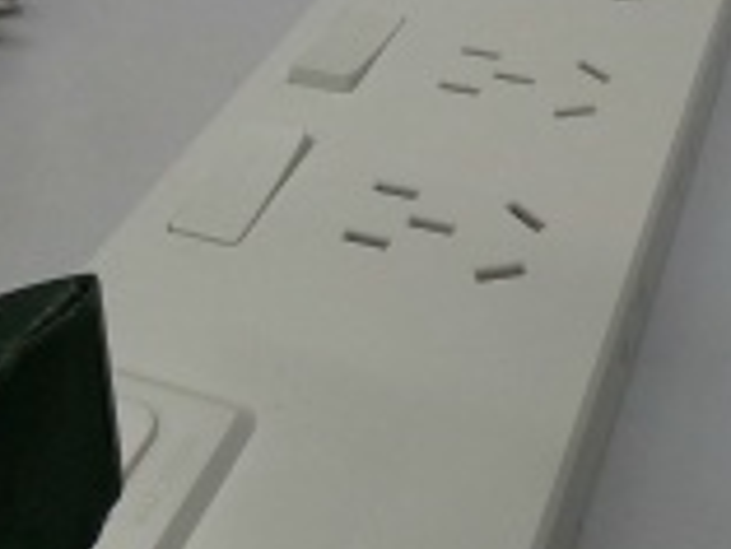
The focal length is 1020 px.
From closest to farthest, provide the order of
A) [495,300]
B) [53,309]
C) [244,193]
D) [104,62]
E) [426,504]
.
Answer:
[53,309] < [426,504] < [495,300] < [244,193] < [104,62]

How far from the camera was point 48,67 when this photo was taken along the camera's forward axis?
25.6 cm

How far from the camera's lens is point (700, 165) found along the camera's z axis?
0.685ft

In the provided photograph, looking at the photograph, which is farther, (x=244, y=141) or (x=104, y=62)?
(x=104, y=62)

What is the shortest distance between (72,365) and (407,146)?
106 mm

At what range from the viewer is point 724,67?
0.744ft

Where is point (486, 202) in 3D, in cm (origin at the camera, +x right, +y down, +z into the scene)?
(2.1, -1.2, 17.1)

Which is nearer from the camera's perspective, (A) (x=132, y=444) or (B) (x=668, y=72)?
(A) (x=132, y=444)

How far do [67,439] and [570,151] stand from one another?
116mm

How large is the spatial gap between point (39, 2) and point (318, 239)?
0.494ft

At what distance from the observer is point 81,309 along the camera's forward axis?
0.087 m

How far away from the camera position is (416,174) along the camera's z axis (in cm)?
17.8

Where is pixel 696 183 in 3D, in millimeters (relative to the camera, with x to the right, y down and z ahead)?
(69, -19, 205)

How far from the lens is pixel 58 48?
10.29 inches

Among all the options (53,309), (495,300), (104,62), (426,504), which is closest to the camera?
(53,309)

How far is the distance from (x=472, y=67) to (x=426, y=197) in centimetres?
3.9

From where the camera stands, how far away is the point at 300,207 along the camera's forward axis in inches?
6.87

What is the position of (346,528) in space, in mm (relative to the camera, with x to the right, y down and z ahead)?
(-2, 32, 131)

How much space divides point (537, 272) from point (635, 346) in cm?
2.8

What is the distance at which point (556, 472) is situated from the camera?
0.134 metres

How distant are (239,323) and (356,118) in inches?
2.04

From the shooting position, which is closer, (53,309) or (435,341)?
(53,309)

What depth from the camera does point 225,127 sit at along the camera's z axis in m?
0.193
